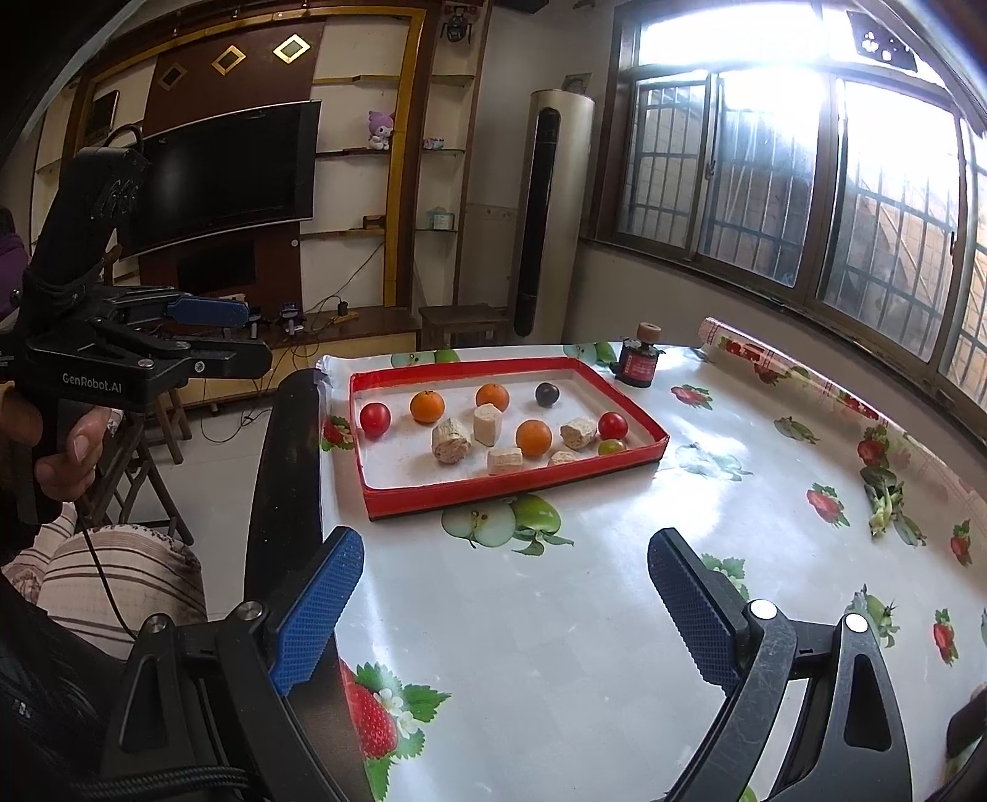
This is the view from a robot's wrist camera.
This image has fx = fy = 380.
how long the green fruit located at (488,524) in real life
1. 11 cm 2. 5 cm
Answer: 2.
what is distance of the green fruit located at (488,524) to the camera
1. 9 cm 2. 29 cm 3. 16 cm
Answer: 2.
